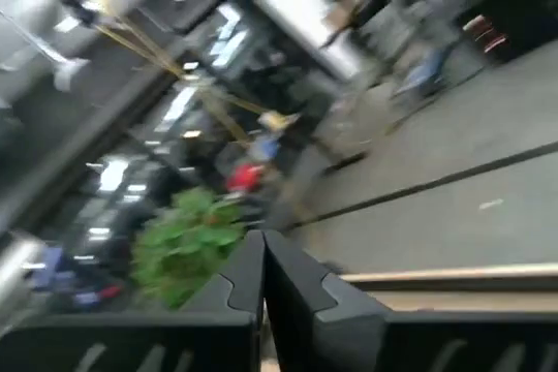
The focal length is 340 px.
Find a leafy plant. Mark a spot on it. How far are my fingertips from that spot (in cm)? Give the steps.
Where the fingertips would meet: pixel (266, 244), depth ≈ 10.9 cm
Leafy plant: pixel (189, 238), depth ≈ 52.2 cm
Ahead = object depth - fingertip depth = 52.2 - 10.9 = 41.3 cm
Right of the fingertips ≈ -7.9 cm
Down from the fingertips ≈ 6.1 cm
Distance = sqrt(ahead^2 + right^2 + down^2) = sqrt(41.3^2 + (-7.9)^2 + 6.1^2) = 42.5 cm
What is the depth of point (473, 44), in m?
2.483
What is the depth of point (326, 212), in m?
2.989
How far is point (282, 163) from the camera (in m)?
3.942
